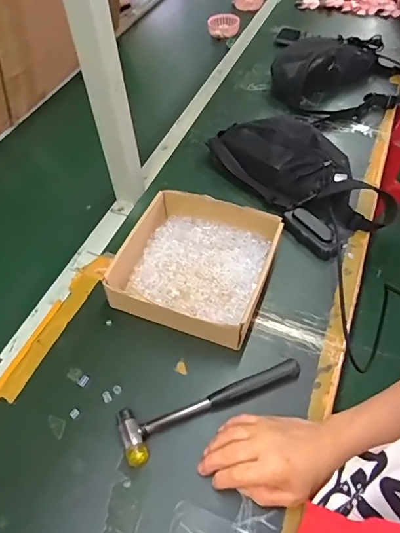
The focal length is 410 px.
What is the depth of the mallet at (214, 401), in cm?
52.5
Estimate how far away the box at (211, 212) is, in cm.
63.4
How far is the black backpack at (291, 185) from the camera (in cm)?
75.0
